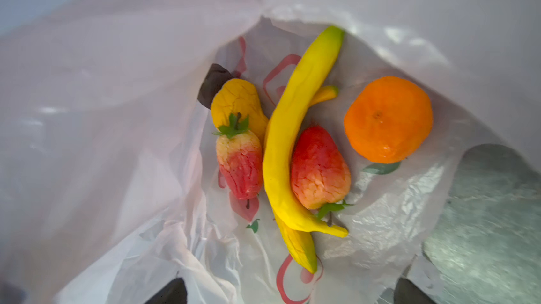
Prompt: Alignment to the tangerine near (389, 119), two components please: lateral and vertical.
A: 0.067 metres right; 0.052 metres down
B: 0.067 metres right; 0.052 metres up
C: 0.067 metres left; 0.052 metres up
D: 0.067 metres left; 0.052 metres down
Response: B

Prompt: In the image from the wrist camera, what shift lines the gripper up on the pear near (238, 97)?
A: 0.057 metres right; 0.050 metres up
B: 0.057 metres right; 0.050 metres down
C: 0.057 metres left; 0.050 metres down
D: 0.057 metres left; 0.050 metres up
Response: D

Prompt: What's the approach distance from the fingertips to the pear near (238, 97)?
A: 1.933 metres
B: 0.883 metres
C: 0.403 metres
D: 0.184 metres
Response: D

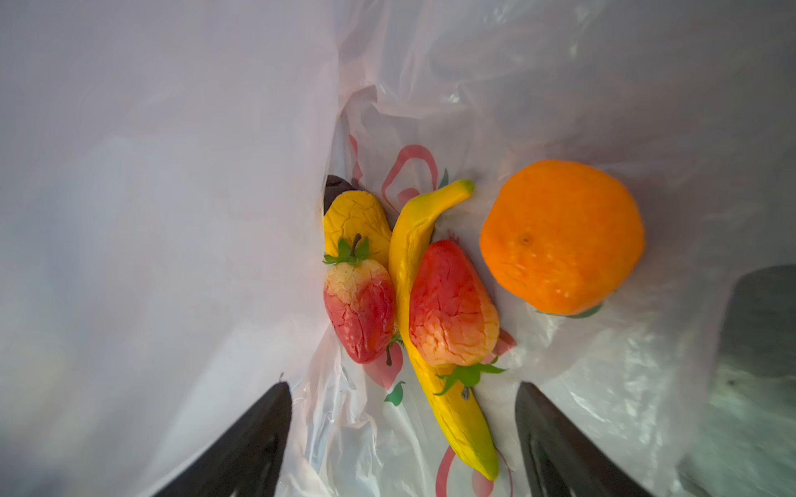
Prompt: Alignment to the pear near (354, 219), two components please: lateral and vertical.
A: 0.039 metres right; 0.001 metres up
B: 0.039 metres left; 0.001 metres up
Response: B

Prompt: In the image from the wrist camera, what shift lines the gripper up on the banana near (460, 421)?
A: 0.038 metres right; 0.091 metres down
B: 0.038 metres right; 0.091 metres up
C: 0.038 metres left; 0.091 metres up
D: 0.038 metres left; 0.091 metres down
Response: A

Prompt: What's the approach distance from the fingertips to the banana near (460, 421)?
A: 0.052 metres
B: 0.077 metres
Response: A

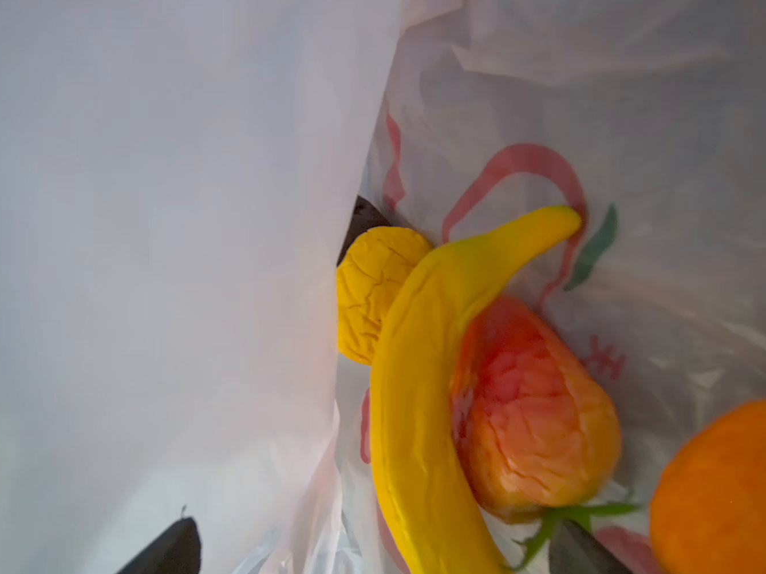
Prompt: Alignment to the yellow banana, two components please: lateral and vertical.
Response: 0.015 metres right; 0.018 metres up

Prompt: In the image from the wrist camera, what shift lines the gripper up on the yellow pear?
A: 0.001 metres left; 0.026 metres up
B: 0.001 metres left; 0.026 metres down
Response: A

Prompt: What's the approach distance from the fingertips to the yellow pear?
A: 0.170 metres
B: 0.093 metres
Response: B

